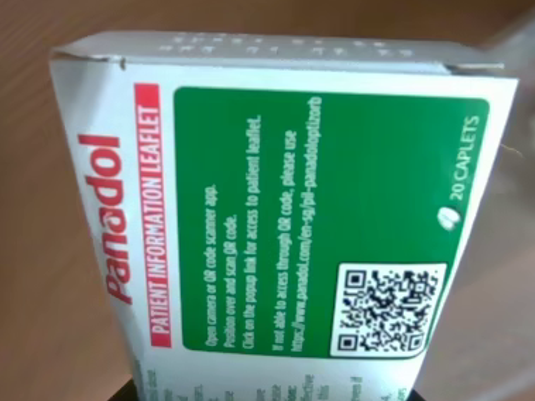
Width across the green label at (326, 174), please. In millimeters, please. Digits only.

34

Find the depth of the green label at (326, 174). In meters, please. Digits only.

0.051

